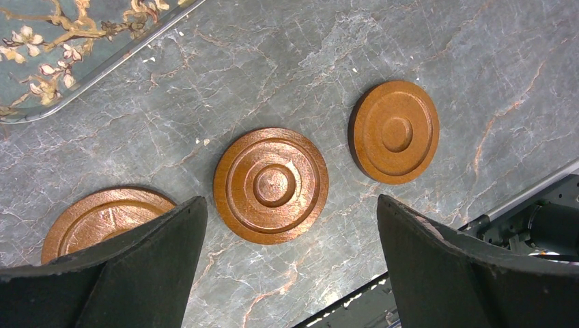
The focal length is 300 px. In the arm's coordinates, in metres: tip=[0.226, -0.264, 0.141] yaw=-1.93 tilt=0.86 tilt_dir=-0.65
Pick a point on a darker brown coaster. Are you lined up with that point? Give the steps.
Darker brown coaster: pixel (270, 182)
Where the gripper would land if it went straight down: (248, 177)
Gap right in the picture ~ 0.021 m
Gap up in the picture ~ -0.006 m
Picture right, in the arm's axes = (cos(yaw), sin(yaw)) = (cos(-1.93), sin(-1.93)) = (-0.352, -0.936)
Picture up, in the arm's axes = (-sin(yaw), cos(yaw)) = (0.936, -0.352)
Move = gap right * picture right + gap up * picture up = 0.021 * (-0.352, -0.936) + (-0.006) * (0.936, -0.352) = (-0.013, -0.018) m
New position = tip + move = (0.226, -0.264) + (-0.013, -0.018) = (0.213, -0.282) m
Distance to move = sqrt((-0.013)**2 + (-0.018)**2) = 0.022 m
Lined up (within 0.02 m)? 0.022 >= 0.02, so no
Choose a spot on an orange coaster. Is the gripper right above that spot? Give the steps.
Orange coaster: pixel (115, 210)
Where the gripper would land if it went straight down: (248, 177)
Gap right in the picture ~ -0.107 m
Gap up in the picture ~ -0.021 m
Picture right, in the arm's axes = (cos(yaw), sin(yaw)) = (cos(-1.93), sin(-1.93)) = (-0.352, -0.936)
Picture up, in the arm's axes = (-sin(yaw), cos(yaw)) = (0.936, -0.352)
Move = gap right * picture right + gap up * picture up = -0.107 * (-0.352, -0.936) + (-0.021) * (0.936, -0.352) = (0.018, 0.108) m
New position = tip + move = (0.226, -0.264) + (0.018, 0.108) = (0.244, -0.156) m
Distance to move = sqrt(0.018**2 + 0.108**2) = 0.109 m
Lined up (within 0.02 m)? 0.109 >= 0.02, so no
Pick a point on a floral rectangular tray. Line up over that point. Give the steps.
Floral rectangular tray: pixel (69, 37)
Where the gripper would land if it went straight down: (248, 177)
Gap right in the picture ~ -0.131 m
Gap up in the picture ~ 0.109 m
Picture right, in the arm's axes = (cos(yaw), sin(yaw)) = (cos(-1.93), sin(-1.93)) = (-0.352, -0.936)
Picture up, in the arm's axes = (-sin(yaw), cos(yaw)) = (0.936, -0.352)
Move = gap right * picture right + gap up * picture up = -0.131 * (-0.352, -0.936) + 0.109 * (0.936, -0.352) = (0.148, 0.084) m
New position = tip + move = (0.226, -0.264) + (0.148, 0.084) = (0.374, -0.180) m
Distance to move = sqrt(0.148**2 + 0.084**2) = 0.170 m
Lined up to begin with (within 0.02 m)? 0.170 >= 0.02, so no
